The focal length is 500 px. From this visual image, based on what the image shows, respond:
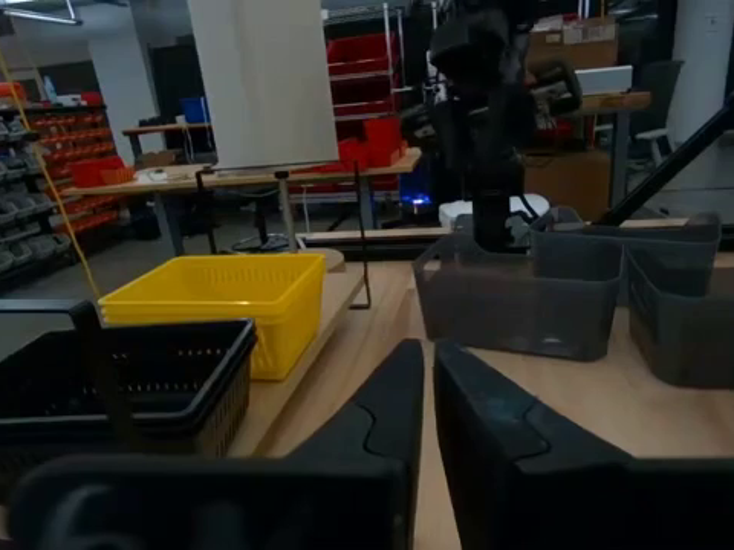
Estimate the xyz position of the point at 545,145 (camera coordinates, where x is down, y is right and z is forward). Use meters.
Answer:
(-0.656, 0.906, 2.473)

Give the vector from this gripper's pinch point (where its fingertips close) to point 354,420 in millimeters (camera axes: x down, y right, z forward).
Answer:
(0, -17, -41)

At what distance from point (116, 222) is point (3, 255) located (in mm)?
770

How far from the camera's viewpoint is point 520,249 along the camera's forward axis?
2.320 ft

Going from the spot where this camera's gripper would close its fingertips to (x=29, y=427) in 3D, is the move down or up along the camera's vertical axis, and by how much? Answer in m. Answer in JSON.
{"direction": "down", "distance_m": 0.056}

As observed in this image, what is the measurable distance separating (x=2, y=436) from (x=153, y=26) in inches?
191.05

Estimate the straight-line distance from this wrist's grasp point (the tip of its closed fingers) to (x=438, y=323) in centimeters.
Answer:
40.1

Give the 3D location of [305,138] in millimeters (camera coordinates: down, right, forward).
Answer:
(-168, -75, 613)

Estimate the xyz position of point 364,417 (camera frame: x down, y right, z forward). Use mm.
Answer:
(20, 0, 69)

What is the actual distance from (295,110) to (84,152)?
3.88m

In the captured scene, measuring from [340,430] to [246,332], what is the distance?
272mm

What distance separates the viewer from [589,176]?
2.24 meters

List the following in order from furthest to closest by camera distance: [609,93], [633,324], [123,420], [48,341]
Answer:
[609,93] → [633,324] → [48,341] → [123,420]

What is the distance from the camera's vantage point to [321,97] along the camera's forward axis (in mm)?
610

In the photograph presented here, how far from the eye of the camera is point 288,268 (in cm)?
45.4

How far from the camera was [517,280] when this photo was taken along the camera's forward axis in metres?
0.45

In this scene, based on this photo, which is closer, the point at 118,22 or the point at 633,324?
the point at 633,324

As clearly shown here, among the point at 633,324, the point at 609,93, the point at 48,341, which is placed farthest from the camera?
the point at 609,93

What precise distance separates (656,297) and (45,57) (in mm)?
5387

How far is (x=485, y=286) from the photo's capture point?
1.521ft

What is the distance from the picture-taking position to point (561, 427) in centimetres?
6.5

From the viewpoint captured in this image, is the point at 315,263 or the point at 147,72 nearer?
the point at 315,263

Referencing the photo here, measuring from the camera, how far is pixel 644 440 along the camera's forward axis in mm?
336

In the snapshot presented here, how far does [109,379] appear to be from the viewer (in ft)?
0.70

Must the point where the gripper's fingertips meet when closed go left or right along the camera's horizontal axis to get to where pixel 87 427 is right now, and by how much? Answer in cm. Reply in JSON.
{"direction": "left", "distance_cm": 15.1}

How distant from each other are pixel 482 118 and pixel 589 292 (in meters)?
0.21
